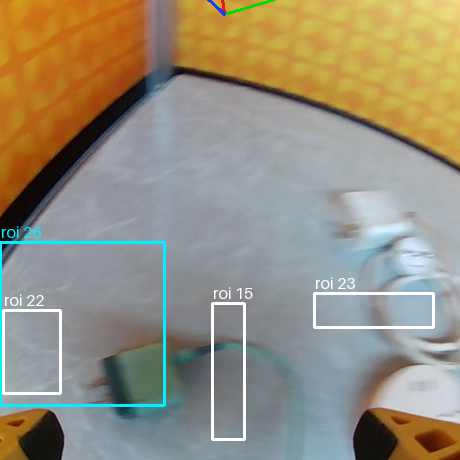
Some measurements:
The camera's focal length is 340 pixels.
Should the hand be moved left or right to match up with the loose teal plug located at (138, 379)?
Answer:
Left
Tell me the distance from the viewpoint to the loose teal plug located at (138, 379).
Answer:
7.9 inches
